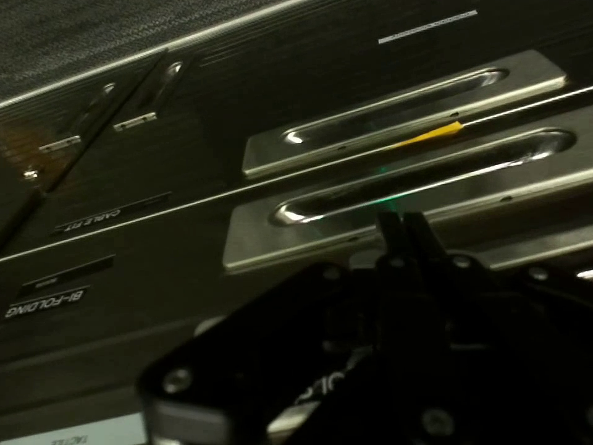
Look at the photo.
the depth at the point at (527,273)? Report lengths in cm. ~12.0 centimeters
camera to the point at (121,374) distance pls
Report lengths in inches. ~7.8 inches
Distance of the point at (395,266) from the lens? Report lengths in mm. ~125 millimeters
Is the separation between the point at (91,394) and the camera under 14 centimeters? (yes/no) No
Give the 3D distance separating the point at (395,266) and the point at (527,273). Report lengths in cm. ~3.6 centimeters
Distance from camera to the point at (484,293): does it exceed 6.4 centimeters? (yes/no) Yes
